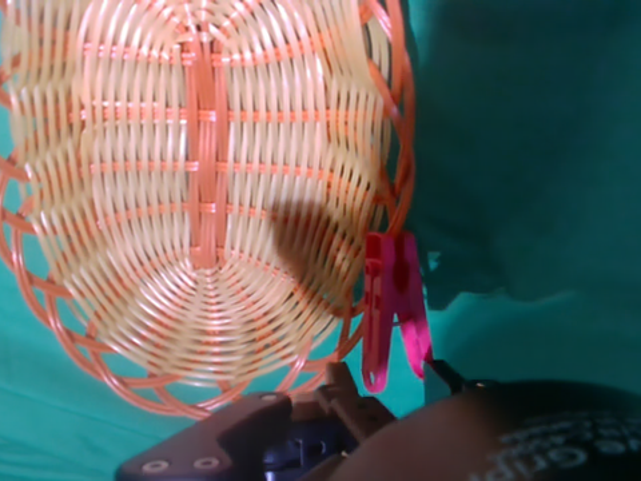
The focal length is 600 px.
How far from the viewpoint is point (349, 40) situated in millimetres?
190

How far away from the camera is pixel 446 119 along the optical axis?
22.0 cm

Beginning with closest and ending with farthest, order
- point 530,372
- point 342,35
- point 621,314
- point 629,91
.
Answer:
point 342,35 < point 629,91 < point 621,314 < point 530,372

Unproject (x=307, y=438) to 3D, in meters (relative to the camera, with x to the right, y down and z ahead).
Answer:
(-0.003, 0.047, 0.142)

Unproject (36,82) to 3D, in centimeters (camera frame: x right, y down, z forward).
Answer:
(-9.4, -5.2, 19.5)

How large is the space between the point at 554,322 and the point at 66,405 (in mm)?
261

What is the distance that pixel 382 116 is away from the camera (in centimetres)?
20.0

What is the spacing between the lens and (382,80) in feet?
0.626

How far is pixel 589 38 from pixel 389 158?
74mm

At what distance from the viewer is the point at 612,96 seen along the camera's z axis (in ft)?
0.696

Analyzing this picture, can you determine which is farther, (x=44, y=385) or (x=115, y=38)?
(x=44, y=385)

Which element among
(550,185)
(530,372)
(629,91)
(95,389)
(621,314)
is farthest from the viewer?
(95,389)

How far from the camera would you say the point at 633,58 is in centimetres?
20.4

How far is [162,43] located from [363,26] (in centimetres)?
6.8

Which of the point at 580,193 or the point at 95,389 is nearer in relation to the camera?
the point at 580,193

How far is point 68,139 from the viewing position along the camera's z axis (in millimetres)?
215

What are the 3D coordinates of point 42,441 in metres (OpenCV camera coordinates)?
(-0.169, 0.122, 0.359)

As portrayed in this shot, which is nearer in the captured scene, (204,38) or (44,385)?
(204,38)

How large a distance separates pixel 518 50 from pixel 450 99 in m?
0.026

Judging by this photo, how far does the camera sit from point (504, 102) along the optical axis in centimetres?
21.5

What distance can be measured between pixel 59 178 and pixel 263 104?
0.082m

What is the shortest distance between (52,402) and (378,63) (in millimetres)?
267

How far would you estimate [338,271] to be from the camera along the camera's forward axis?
0.796ft
